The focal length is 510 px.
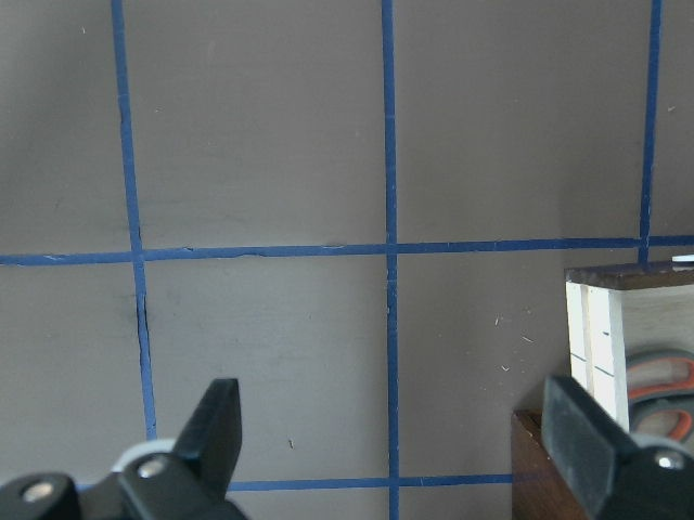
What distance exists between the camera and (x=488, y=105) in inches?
17.90

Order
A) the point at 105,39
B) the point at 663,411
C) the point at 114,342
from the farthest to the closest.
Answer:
the point at 114,342, the point at 105,39, the point at 663,411

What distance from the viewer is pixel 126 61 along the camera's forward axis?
0.446 meters

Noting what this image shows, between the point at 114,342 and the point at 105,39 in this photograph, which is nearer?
the point at 105,39

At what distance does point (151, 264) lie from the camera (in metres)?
0.469

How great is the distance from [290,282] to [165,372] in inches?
5.84

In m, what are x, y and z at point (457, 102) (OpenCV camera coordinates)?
(0.091, -0.140, 0.454)

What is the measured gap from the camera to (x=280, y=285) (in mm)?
474

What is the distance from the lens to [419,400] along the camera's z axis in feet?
1.611

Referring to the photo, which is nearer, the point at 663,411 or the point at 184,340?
the point at 663,411

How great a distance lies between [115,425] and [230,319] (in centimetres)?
15.6

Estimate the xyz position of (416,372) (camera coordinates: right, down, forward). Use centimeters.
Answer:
(5.9, 10.9, 48.7)

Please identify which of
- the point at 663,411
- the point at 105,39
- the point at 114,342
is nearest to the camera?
the point at 663,411

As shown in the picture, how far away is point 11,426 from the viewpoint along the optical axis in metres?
0.489

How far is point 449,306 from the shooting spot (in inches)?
18.85

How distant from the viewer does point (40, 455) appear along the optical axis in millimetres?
493

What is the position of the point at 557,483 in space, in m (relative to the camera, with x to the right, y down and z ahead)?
(0.158, 0.176, 0.395)

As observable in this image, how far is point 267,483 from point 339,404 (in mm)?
110

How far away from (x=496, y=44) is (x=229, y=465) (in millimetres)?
433

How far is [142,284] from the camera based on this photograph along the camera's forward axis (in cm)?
47.2

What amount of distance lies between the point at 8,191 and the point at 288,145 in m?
0.259

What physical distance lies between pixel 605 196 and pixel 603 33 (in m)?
0.145

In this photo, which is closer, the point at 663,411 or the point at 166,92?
the point at 663,411
